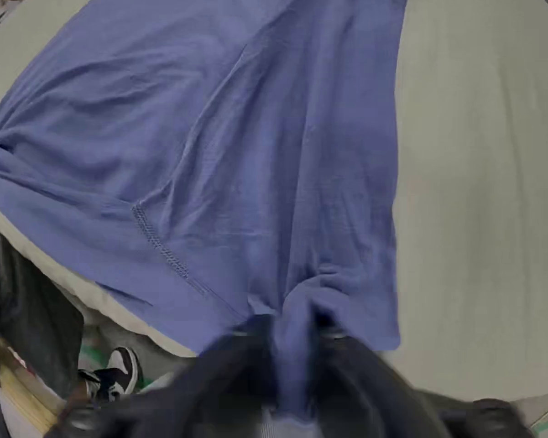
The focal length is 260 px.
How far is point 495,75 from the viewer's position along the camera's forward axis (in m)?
0.171

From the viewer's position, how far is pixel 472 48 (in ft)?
0.597

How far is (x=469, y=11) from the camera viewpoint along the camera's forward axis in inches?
8.08

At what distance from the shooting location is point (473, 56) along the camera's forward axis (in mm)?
178

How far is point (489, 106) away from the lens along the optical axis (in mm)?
161

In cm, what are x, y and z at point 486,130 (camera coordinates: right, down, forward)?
(17.3, -7.0, 15.6)

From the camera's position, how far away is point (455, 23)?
0.638 feet

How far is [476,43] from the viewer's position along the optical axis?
18.4cm

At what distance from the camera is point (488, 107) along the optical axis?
161mm

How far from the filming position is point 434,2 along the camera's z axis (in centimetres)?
20.7
